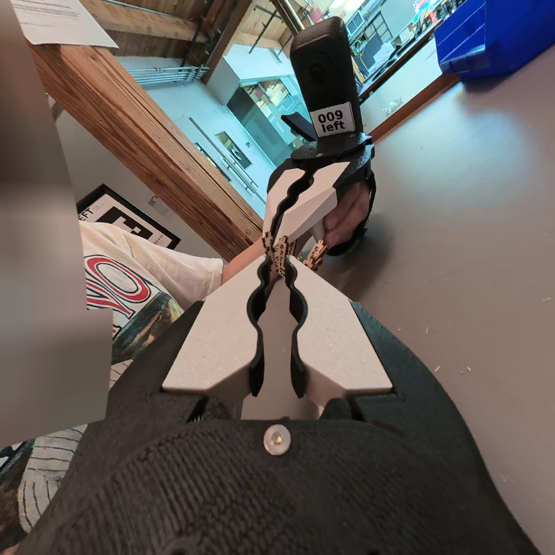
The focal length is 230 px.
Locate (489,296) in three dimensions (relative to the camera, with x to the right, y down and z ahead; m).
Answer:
(0.123, 0.011, 0.135)

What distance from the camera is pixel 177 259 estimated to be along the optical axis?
40.7 cm

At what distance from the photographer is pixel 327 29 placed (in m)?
0.170

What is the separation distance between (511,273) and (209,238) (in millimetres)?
899

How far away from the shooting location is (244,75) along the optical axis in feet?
15.418

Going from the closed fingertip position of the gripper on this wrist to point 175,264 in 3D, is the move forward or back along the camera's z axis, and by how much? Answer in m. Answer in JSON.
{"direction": "forward", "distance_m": 0.251}

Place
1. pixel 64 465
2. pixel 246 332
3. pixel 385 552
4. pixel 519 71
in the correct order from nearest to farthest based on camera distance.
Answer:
pixel 385 552, pixel 246 332, pixel 64 465, pixel 519 71

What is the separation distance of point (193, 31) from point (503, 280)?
5.707 metres

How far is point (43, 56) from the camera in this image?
0.657 m

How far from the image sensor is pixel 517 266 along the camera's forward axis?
13.6cm

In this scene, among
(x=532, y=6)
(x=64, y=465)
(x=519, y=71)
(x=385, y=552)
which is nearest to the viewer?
(x=385, y=552)

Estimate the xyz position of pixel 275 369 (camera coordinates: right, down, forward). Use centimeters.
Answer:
(-0.2, 8.8, 22.4)

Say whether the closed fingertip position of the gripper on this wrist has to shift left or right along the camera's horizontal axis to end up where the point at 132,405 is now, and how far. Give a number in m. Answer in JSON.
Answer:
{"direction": "left", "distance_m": 0.037}

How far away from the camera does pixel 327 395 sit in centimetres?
6.7

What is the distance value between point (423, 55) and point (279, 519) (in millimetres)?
1448

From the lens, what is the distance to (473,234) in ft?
0.572

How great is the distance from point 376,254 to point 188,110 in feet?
16.420

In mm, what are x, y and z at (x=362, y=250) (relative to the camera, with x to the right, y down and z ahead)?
(97, -31, 267)

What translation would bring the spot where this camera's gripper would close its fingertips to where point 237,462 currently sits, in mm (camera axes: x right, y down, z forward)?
(-8, 51, -106)

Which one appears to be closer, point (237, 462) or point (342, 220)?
point (237, 462)

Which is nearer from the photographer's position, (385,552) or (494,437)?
(385,552)

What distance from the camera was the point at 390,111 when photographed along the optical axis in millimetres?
598

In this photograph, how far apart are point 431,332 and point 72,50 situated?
1085 millimetres

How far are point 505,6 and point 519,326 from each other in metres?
0.412

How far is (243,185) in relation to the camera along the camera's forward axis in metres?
4.461

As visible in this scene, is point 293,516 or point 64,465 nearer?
point 293,516

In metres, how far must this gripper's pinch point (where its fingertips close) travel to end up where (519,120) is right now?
0.294
